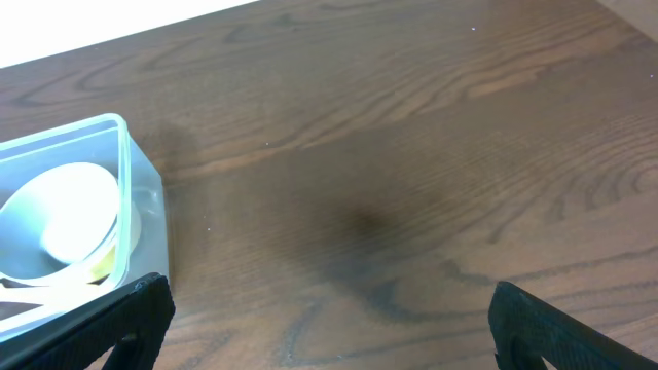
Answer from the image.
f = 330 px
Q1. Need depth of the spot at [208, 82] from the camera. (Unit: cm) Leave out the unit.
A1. 47.9

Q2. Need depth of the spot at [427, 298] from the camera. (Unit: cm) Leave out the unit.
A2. 30.3

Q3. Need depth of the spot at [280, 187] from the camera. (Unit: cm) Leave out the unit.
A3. 37.8

